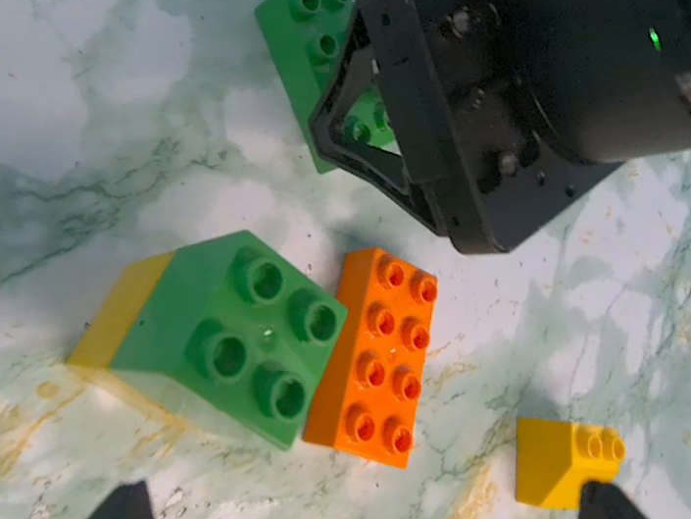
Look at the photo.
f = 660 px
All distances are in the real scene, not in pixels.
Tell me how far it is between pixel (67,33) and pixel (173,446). 12.1cm.
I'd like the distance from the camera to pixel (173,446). 20.8cm.
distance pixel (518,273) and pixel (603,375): 7.3cm.
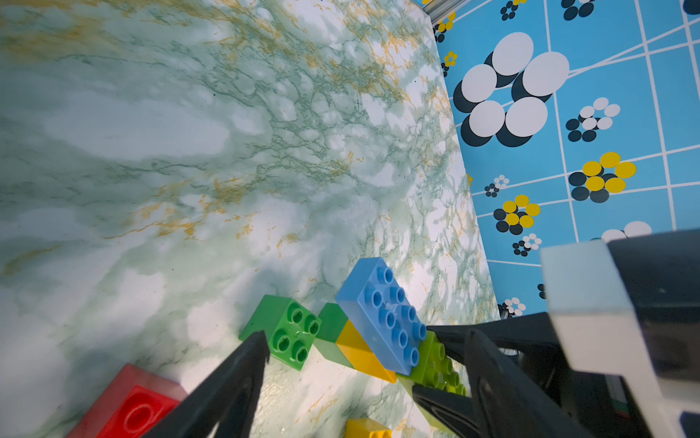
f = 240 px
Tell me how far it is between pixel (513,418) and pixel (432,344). 9.8cm.
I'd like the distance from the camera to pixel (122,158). 13.9cm.
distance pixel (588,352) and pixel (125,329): 20.4cm.
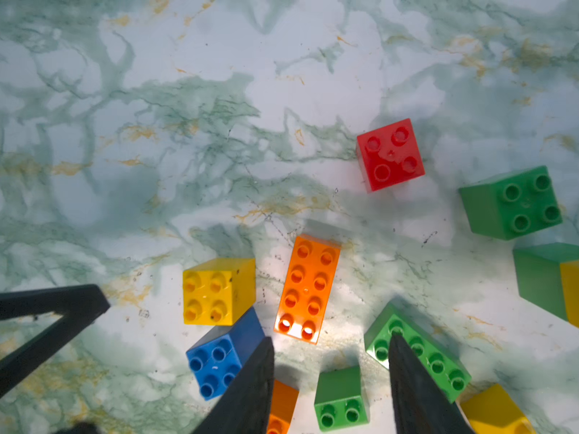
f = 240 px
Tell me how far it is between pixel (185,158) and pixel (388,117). 16.0cm.
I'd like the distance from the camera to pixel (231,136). 19.5cm.
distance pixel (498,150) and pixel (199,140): 22.2cm.
